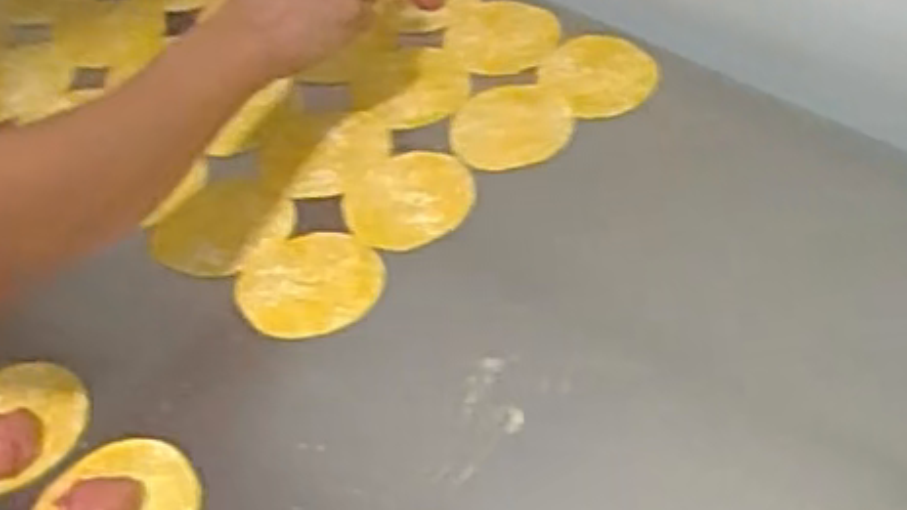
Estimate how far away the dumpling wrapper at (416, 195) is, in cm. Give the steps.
Opposite edges: (340, 201), (475, 201)
Real span ~ 8.6 cm
Span in the image = 475 - 340 = 135 px
Focal length ~ 1190 px
Distance = focal length * real span / span in the image = 1190 * 8.6 / 135 = 75.8 cm
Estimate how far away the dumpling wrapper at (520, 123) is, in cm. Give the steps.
Opposite edges: (449, 127), (575, 127)
Real span ~ 8.5 cm
Span in the image = 575 - 449 = 126 px
Distance = focal length * real span / span in the image = 1190 * 8.5 / 126 = 80.3 cm
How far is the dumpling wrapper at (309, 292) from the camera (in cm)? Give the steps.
Opposite edges: (233, 286), (384, 286)
Real span ~ 9.0 cm
Span in the image = 384 - 233 = 151 px
Distance = focal length * real span / span in the image = 1190 * 9.0 / 151 = 70.9 cm
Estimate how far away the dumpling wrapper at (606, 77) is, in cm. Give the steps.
Opposite edges: (536, 77), (660, 77)
Real span ~ 8.7 cm
Span in the image = 660 - 536 = 124 px
Distance = focal length * real span / span in the image = 1190 * 8.7 / 124 = 83.5 cm
